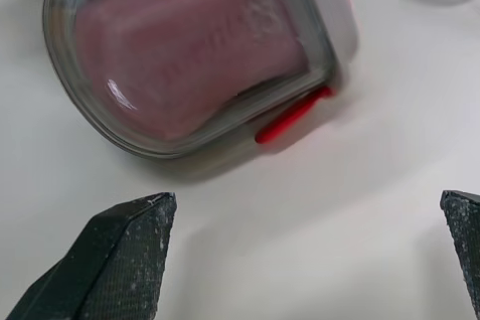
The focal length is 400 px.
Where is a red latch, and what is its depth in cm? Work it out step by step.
Pixel: (294, 116)
Opposite edges: (258, 142), (328, 87)
Apparent size = √((328 - 258)² + (142 - 87)²) = 89 px
Physical size ≈ 3.2 cm
Distance from the camera = focal length × physical size / apparent size = 400 × 3.2 / 89 = 14.4 cm
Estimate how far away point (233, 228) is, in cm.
12.3
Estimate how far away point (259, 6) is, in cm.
11.4
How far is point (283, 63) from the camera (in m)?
0.123
